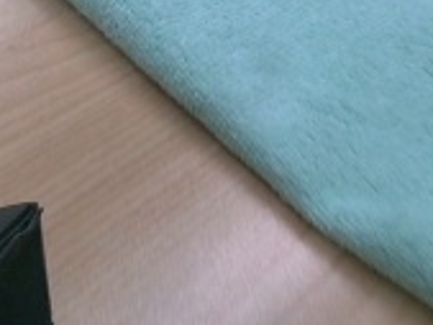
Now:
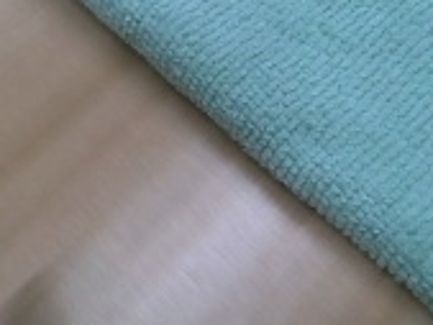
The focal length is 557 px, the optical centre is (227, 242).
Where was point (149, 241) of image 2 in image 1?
out of view
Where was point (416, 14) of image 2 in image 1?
out of view
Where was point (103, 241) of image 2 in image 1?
out of view
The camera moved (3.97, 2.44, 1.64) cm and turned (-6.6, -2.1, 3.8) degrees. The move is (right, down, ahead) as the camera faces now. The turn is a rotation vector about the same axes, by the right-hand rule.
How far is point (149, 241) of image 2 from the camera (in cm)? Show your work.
Match in image 1: out of view, so can't triangulate
Estimated depth ~ 10.6 cm
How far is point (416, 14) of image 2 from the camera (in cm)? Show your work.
Match in image 1: out of view, so can't triangulate
Estimated depth ~ 10.6 cm
